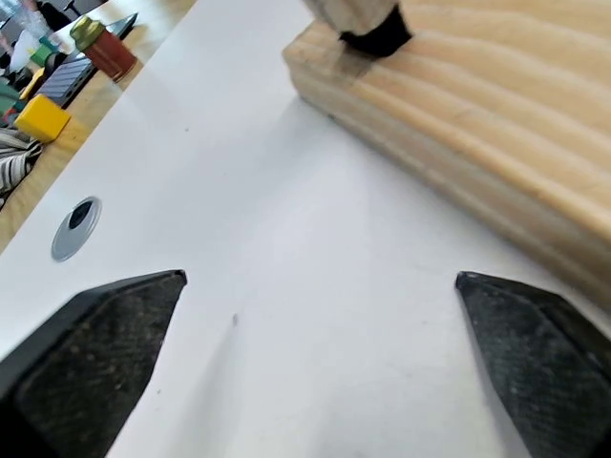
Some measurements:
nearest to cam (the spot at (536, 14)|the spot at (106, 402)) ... the spot at (106, 402)
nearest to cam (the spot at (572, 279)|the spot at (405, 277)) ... the spot at (572, 279)
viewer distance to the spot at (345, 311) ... 11 cm
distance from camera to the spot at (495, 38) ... 10 cm
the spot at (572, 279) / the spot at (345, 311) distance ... 7 cm
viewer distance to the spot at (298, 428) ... 10 cm
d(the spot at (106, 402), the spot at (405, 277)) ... 9 cm
